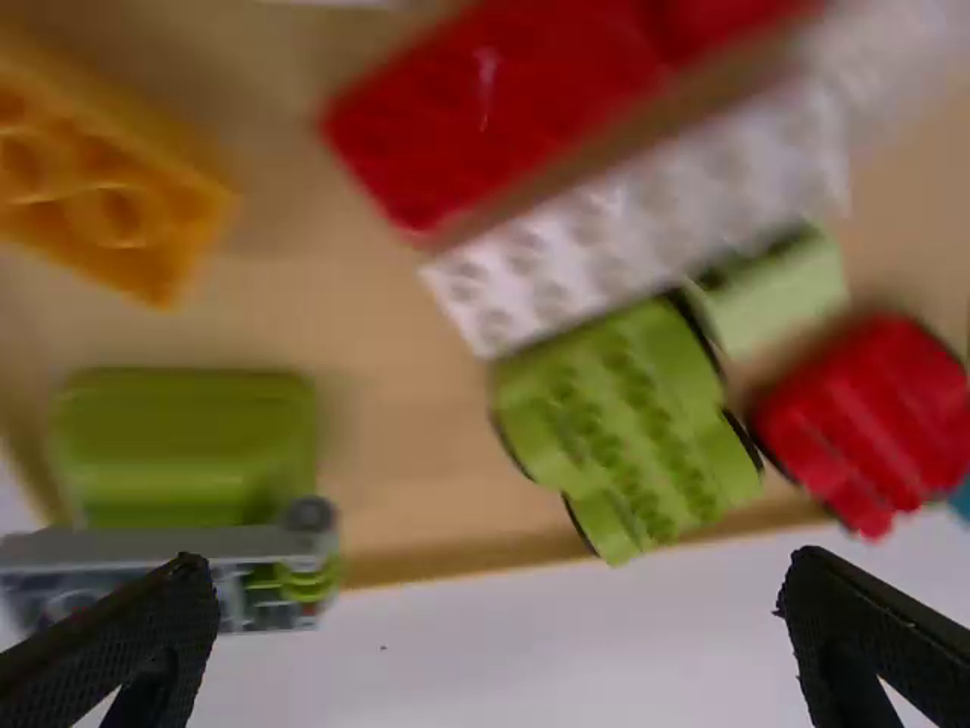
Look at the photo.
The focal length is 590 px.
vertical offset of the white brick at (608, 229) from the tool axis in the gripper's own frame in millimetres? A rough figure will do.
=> 41 mm up
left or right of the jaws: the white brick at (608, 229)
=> right
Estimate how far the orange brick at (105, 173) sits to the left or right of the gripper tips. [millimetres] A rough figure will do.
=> 75 mm left
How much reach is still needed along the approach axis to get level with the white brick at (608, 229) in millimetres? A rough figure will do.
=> 68 mm
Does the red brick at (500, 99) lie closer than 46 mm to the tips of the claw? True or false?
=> false
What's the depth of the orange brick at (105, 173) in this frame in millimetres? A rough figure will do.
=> 111 mm
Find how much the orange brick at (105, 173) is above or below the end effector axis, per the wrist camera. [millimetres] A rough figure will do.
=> 57 mm up
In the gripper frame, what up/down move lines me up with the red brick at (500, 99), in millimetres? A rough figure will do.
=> 69 mm up
